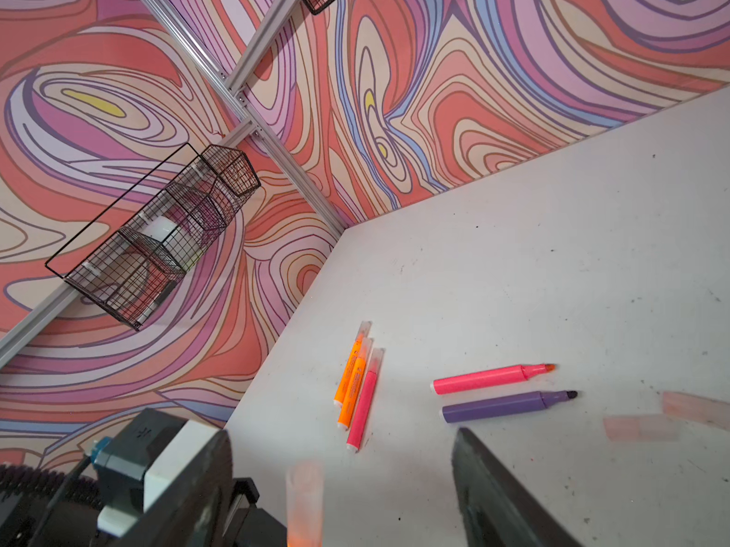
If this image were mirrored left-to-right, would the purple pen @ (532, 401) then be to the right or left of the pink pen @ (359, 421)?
left

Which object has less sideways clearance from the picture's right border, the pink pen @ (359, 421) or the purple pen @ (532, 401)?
the purple pen

